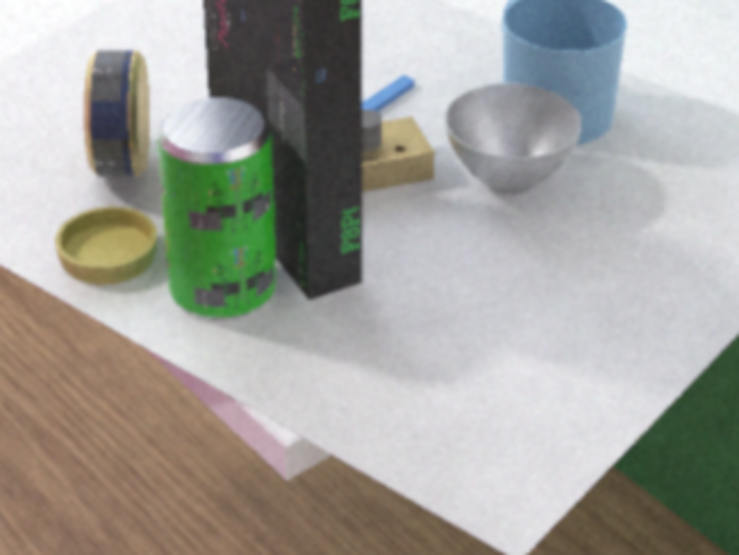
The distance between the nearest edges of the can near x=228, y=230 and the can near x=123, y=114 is 8 cm.
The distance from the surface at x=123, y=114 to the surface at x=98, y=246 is 9 cm.
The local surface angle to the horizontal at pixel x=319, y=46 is 90 degrees.
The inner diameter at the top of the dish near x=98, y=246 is 6 cm.
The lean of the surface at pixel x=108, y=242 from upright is 90 degrees.
